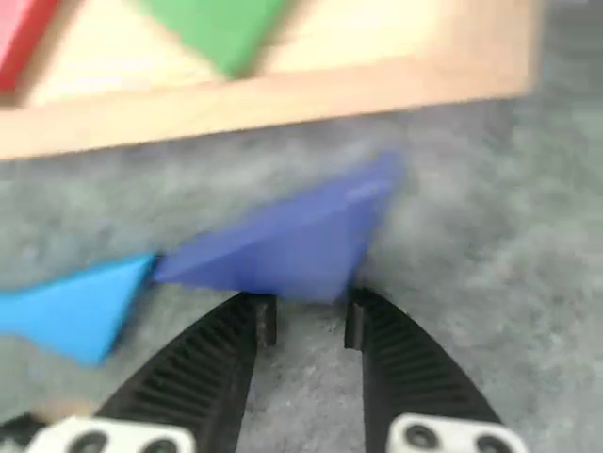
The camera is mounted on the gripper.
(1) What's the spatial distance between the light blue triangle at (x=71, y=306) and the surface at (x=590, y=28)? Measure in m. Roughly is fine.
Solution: 0.16 m
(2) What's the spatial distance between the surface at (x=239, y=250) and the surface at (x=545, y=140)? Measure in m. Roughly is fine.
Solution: 0.09 m
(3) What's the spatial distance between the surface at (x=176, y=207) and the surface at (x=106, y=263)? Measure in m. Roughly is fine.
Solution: 0.03 m
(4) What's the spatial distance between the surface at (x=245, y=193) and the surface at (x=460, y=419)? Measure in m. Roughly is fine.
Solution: 0.07 m
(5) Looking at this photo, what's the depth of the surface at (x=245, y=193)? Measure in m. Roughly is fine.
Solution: 0.12 m
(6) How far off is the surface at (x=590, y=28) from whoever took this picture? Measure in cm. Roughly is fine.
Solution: 11 cm
